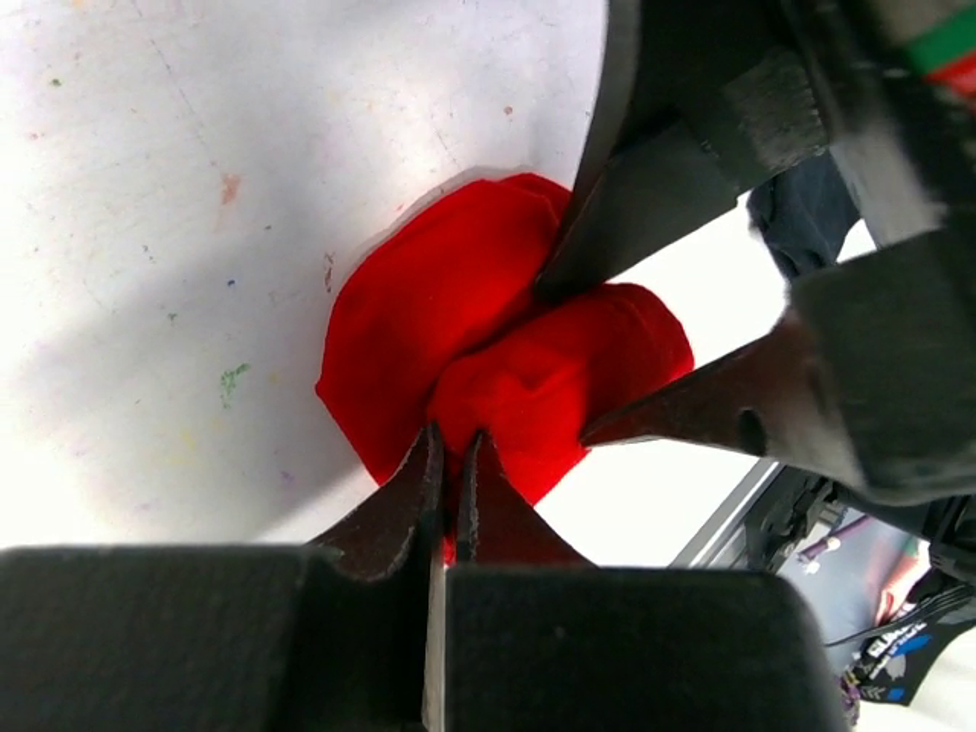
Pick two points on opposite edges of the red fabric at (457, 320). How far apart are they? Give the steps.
Actual span ≈ 7.5 cm
Edge pixels: (389, 240), (579, 461)
Span in pixels = √((579 − 389)² + (461 − 240)²) = 291 px
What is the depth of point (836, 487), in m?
0.376
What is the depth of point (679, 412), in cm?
11.4
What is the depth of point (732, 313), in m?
0.259
